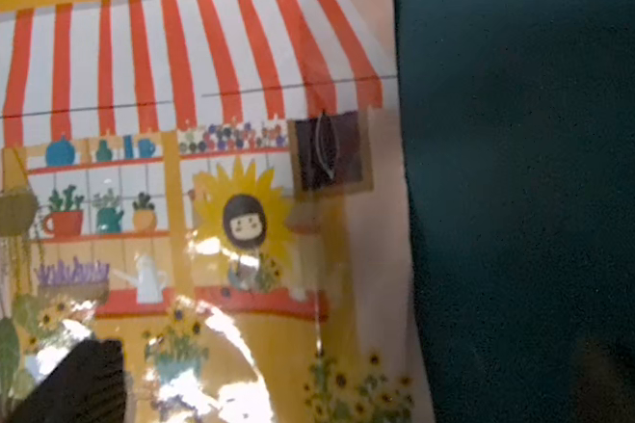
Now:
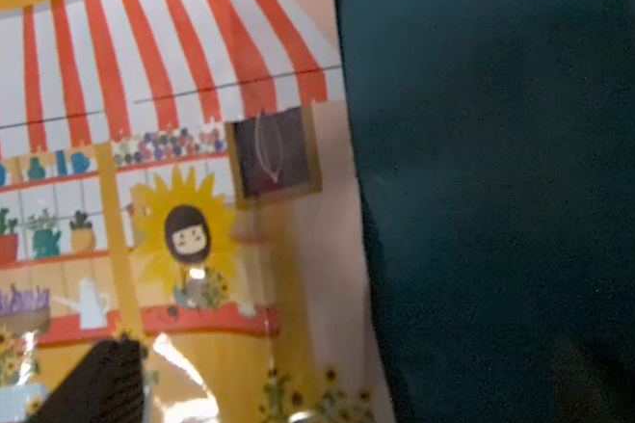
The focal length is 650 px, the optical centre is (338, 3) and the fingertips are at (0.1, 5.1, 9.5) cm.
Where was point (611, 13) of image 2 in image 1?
out of view
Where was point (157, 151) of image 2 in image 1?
[220, 142]
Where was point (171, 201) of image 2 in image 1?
[230, 190]
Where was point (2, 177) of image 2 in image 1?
[71, 156]
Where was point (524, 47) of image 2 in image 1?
[566, 61]
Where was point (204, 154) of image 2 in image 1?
[266, 148]
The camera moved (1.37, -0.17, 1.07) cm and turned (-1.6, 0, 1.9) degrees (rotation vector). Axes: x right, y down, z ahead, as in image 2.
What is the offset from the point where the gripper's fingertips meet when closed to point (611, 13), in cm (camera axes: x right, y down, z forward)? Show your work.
Same point in image 1: out of view, so can't triangulate
Depth ~ 12.4 cm
Right of the camera = (x - centre x) * depth / focal length = (611 - 338) * 12.4 / 650 = 5.2 cm
Down from the camera = (y - centre y) * depth / focal length = (13 - 3) * 12.4 / 650 = 0.2 cm
Offset = (right, down, depth) - fingertips = (5.2, 0.2, 12.4) - (0.1, 5.1, 9.5) = (5.1, -4.9, 2.9) cm
If I closed now, would that point be between the fingertips? no
